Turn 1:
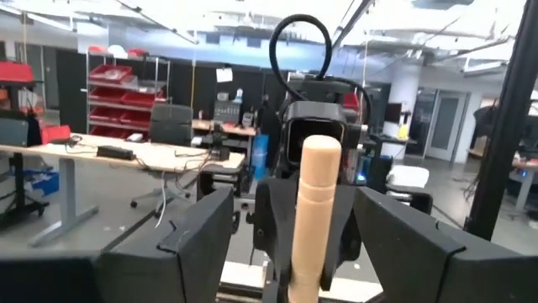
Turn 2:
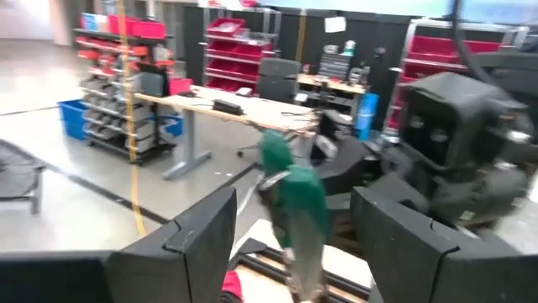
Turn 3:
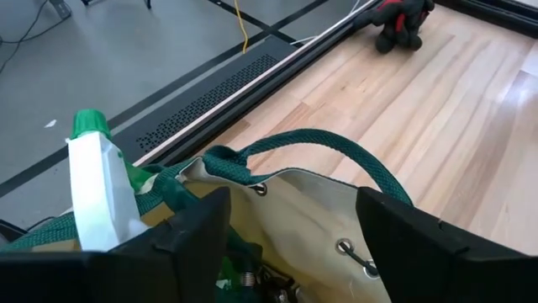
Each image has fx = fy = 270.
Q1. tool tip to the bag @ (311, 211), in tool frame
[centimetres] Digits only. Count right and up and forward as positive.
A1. 1.1, -2.4, 3.1

